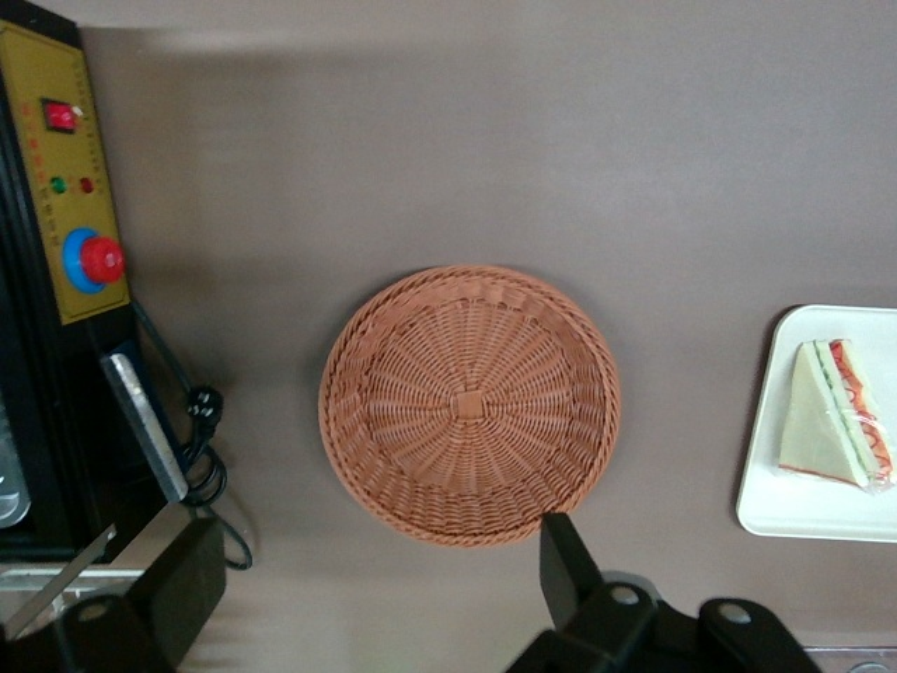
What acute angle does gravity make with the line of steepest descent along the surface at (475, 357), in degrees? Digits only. 90
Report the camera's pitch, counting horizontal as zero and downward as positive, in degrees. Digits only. 76
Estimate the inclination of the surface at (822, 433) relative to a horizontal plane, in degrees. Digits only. 72
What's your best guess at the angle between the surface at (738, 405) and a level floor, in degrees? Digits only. 0
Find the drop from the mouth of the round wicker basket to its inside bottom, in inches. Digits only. 1.7
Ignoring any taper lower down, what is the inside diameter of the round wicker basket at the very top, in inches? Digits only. 10.9
